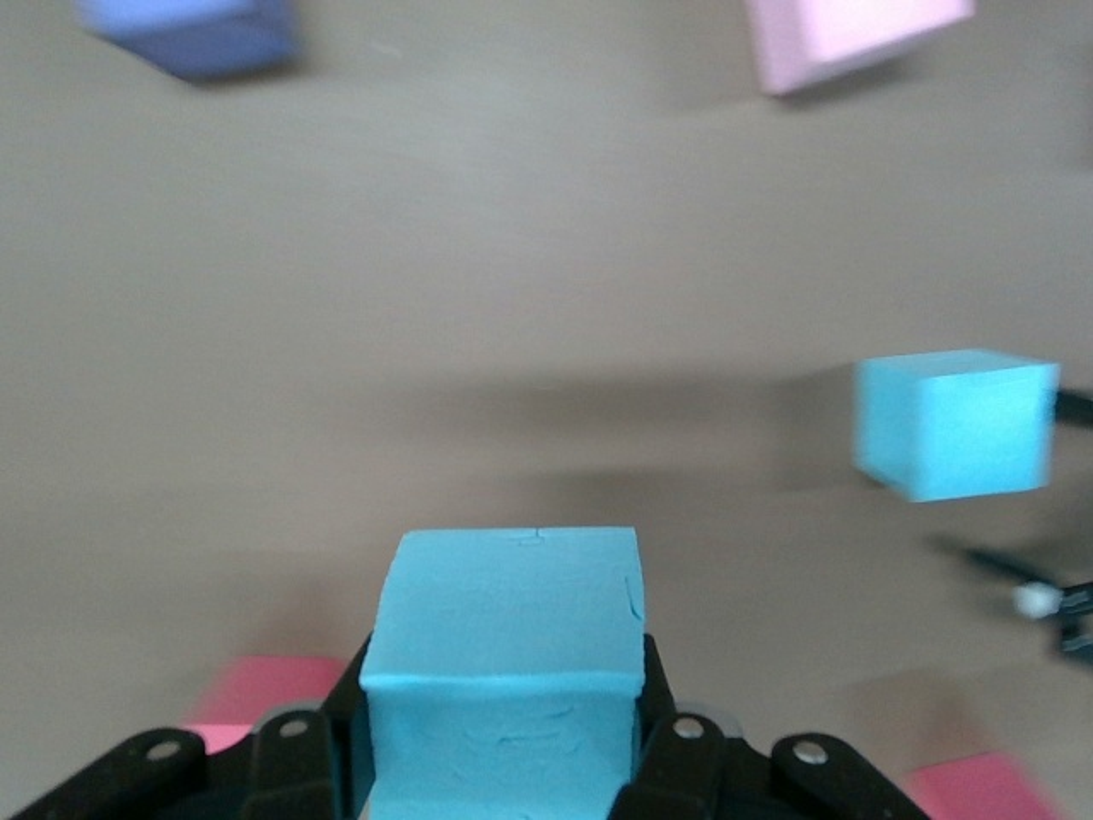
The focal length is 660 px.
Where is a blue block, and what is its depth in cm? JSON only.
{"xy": [502, 675], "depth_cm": 12.7}
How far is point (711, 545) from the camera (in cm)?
37.8
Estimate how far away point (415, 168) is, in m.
0.325
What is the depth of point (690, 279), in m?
0.341
